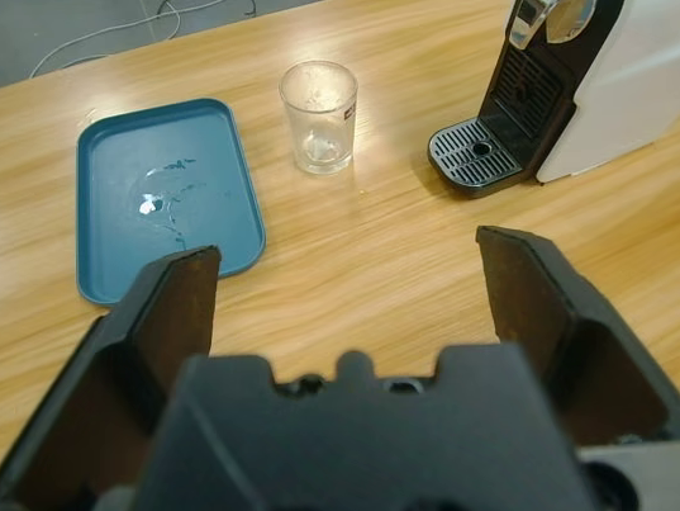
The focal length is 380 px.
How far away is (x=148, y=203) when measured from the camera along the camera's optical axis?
0.393 m

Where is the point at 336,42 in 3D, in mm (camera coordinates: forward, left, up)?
(524, 5, 287)

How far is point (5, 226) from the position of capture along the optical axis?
0.381 m

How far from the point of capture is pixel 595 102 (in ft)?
1.007

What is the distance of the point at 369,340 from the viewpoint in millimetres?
320

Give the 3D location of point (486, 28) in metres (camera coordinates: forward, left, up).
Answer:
(0.537, -0.205, 0.316)

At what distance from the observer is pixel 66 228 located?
379mm

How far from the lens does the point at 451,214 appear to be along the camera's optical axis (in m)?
0.383

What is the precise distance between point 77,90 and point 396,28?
42.2 centimetres

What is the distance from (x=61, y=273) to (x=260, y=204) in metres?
0.195

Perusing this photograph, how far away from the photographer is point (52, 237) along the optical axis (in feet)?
1.227

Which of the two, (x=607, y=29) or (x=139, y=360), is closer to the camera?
(x=139, y=360)

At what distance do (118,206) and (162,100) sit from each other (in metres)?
0.157

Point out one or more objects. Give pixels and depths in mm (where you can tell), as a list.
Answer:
- glass (319, 116)
- machine (591, 50): 270 mm
- tray (167, 194): 397 mm

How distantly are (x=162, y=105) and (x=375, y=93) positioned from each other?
9.88 inches

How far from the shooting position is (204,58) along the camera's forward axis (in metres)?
0.506

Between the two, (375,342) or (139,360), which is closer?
(139,360)
